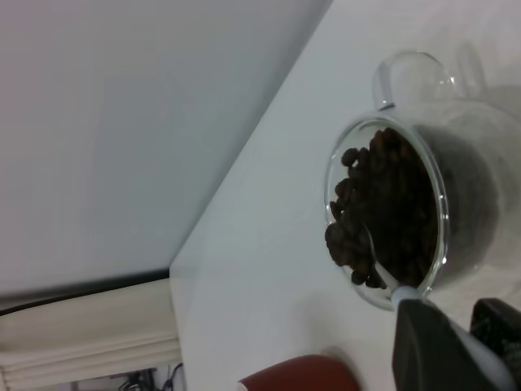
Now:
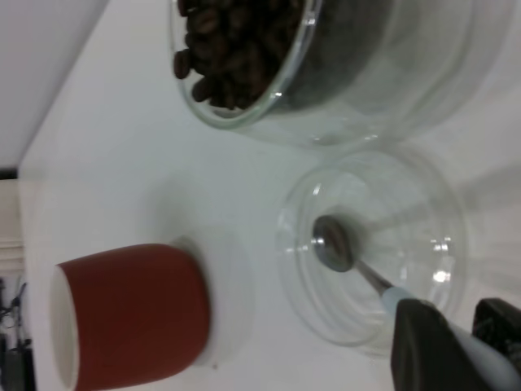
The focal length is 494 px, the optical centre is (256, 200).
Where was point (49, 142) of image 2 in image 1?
[197, 250]
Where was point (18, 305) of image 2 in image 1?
[170, 386]
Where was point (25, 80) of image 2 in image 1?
[178, 205]
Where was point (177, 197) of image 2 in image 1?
[323, 310]
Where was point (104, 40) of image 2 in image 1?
[243, 173]
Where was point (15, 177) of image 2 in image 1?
[168, 276]
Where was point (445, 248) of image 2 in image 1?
out of view
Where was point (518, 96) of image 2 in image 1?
out of view
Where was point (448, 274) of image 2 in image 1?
out of view
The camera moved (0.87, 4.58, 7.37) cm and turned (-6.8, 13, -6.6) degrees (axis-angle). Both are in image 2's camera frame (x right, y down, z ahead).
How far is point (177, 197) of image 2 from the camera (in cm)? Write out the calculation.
Same point in image 1: (323, 310)
Lens distortion: small
Without the rotation = (323, 310) rotated by (6.8, -13, 6.6) degrees = (201, 250)
Shift in y = 250 - 197 = 53 px
Pixels from centre = 250 - 200 = 50 px
Depth = (focal length * move down - pixels from centre * move ahead) / shift = (494 * 4.58 - 50 * 7.37) / 53 = (2262.52 - 368.5) / 53 = 1894.02 / 53 = 35.7 cm
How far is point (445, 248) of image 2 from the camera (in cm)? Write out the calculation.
Same point in image 1: out of view, so can't triangulate
Depth: about 17.7 cm
